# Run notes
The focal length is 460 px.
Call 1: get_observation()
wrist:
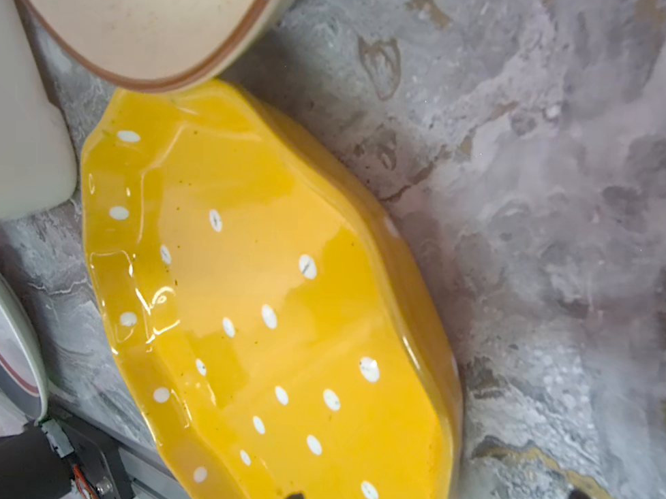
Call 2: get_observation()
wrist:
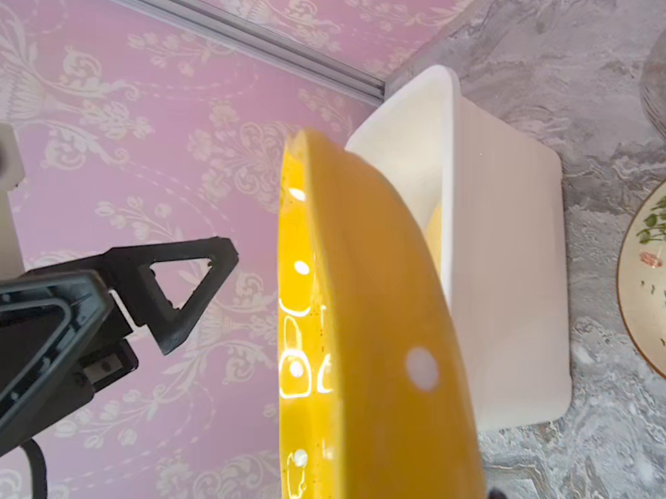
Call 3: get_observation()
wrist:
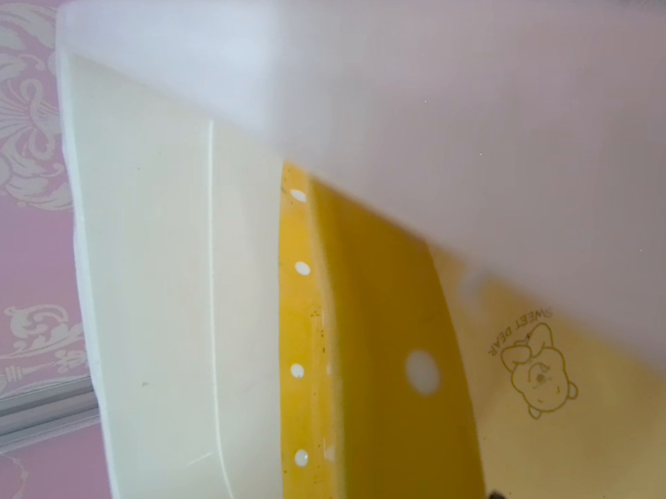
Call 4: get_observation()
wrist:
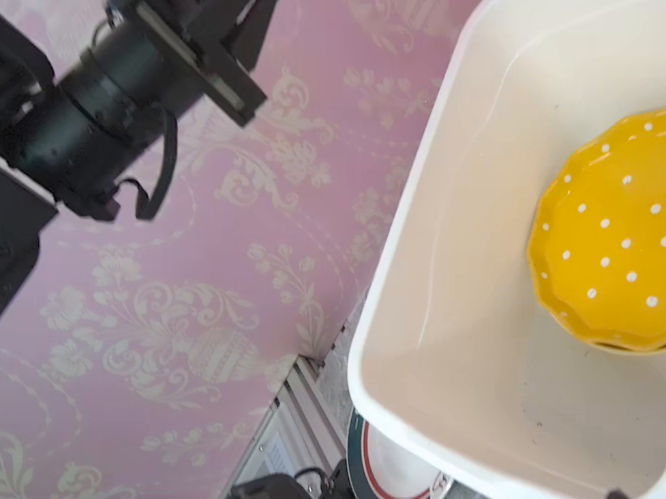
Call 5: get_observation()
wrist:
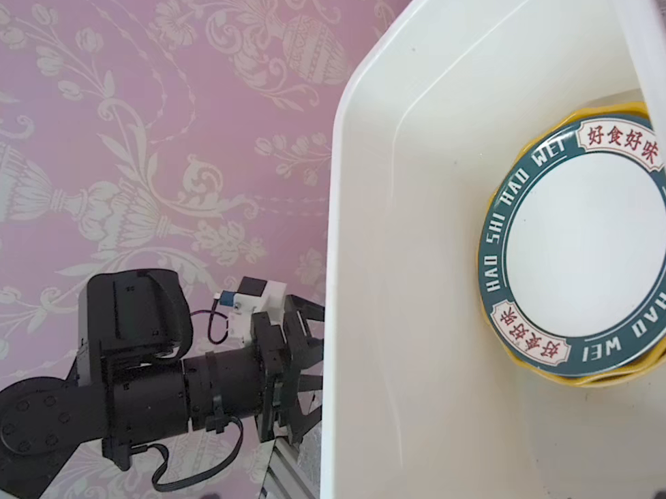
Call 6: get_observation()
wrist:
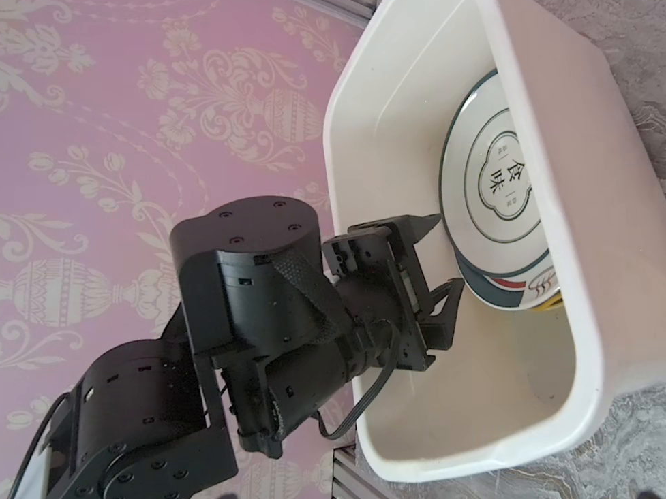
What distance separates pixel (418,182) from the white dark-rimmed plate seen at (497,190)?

8.9 centimeters

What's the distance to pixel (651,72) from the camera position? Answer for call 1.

7.7 centimeters

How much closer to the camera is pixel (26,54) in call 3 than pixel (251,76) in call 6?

36.3 centimeters

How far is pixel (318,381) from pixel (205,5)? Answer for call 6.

65.5 centimeters

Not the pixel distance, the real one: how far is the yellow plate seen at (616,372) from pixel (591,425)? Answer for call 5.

6.7 centimeters

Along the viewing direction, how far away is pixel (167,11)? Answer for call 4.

29.2 centimeters

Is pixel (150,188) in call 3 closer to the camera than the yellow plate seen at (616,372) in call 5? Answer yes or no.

Yes

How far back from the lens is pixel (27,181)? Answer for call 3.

46.4 centimeters

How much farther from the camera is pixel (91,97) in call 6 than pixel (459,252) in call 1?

56.7 centimeters

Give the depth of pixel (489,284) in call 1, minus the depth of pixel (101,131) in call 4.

-19.6 centimeters

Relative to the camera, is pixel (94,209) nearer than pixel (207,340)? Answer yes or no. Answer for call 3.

Yes

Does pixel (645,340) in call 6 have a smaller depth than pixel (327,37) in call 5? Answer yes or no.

Yes

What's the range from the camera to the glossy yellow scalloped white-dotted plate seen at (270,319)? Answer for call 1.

17.9 centimeters

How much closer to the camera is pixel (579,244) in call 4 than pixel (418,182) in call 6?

10.6 centimeters

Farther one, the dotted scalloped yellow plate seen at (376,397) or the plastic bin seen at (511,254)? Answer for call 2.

The plastic bin

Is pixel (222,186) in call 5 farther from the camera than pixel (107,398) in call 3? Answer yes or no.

Yes

